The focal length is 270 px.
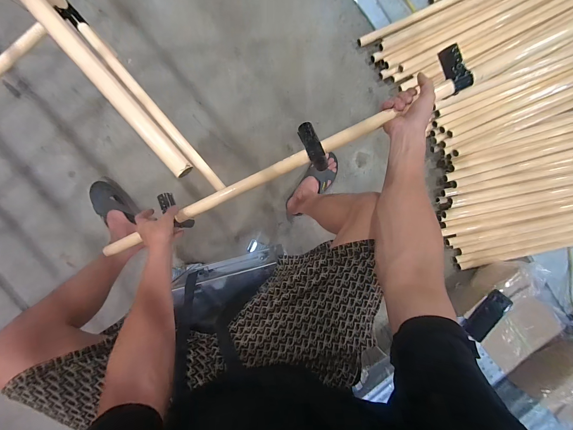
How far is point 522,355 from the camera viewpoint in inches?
35.33

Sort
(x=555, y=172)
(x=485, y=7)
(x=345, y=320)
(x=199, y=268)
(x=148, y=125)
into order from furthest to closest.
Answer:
1. (x=555, y=172)
2. (x=485, y=7)
3. (x=199, y=268)
4. (x=345, y=320)
5. (x=148, y=125)

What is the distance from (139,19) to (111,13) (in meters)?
0.09

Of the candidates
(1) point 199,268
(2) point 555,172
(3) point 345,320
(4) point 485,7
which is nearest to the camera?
(3) point 345,320

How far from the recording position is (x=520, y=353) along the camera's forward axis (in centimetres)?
89.9

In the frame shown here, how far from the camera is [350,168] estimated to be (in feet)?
3.10

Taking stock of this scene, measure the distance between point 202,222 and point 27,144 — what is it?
666 millimetres

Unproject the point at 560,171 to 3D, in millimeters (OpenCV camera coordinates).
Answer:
(991, -157, 961)

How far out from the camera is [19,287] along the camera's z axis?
0.87 m

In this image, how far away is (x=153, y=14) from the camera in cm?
90.6

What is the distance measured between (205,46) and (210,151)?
1.142ft

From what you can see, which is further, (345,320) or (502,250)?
(502,250)

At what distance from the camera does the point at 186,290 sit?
57.4 cm

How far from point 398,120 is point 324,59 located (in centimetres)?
57.8

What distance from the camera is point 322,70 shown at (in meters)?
0.93

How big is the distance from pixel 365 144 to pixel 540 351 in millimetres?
911

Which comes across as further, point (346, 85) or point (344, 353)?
point (346, 85)

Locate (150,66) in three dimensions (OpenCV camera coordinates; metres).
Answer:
(-0.470, -0.510, 0.915)

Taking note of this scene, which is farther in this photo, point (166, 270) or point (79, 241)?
point (79, 241)

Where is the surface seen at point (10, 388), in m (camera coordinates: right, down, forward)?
(-0.451, 0.283, 0.434)

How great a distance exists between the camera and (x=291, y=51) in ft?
3.05

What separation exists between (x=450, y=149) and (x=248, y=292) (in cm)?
79.0

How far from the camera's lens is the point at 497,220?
0.94m
